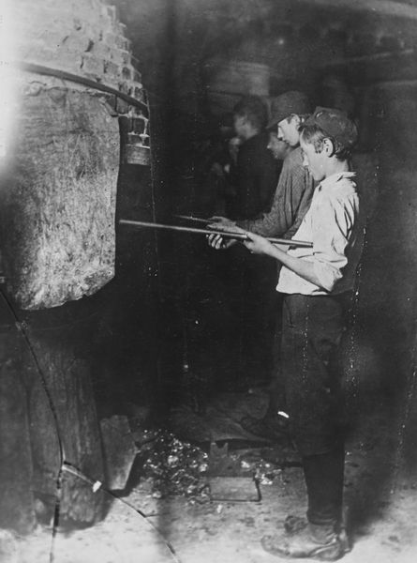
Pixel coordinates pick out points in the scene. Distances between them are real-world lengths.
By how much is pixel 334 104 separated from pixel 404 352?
1487 mm

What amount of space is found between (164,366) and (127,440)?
0.45 m

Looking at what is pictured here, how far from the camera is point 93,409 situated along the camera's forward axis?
291 cm

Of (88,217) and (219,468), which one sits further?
(219,468)

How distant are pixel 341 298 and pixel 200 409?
99 centimetres

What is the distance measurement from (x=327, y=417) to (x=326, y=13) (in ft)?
6.93

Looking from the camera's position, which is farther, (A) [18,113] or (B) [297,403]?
(B) [297,403]

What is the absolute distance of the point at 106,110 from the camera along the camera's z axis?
8.84 feet

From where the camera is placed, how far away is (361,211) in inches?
117

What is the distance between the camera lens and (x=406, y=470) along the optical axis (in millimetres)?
3467

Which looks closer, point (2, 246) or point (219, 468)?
point (2, 246)

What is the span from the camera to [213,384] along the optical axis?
9.98ft

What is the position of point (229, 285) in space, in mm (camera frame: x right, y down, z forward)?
(108, 22, 2898)

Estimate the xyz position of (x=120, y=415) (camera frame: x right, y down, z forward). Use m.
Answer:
(-0.47, 0.71, 2.94)

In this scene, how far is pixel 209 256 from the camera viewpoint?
285 cm

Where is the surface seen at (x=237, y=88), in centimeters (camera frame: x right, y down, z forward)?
(14, -95, 274)

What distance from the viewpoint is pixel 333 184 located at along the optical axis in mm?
2887

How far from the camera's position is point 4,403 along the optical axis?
9.09 feet

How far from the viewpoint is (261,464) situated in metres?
3.24

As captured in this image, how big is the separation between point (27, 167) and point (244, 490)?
6.86 feet

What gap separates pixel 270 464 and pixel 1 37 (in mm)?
2598
